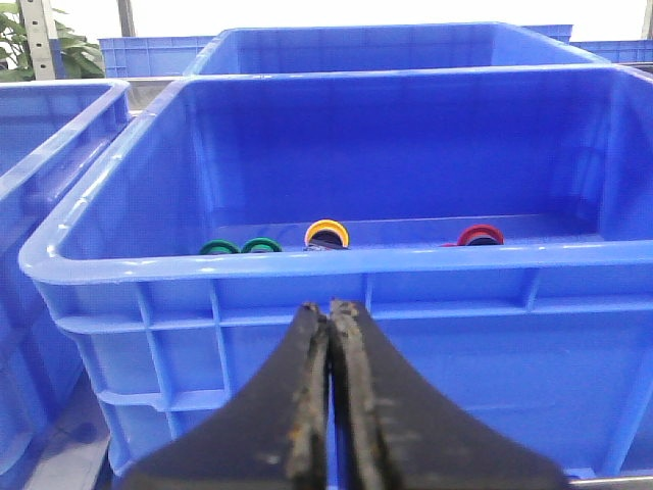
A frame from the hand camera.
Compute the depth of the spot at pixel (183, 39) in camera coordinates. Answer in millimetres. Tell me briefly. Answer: From the lens, the spot at pixel (183, 39) is about 1434 mm away.
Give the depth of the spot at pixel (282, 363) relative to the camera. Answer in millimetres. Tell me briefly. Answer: Looking through the camera, the spot at pixel (282, 363) is about 87 mm away.
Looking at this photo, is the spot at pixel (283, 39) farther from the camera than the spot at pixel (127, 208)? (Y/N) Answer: Y.
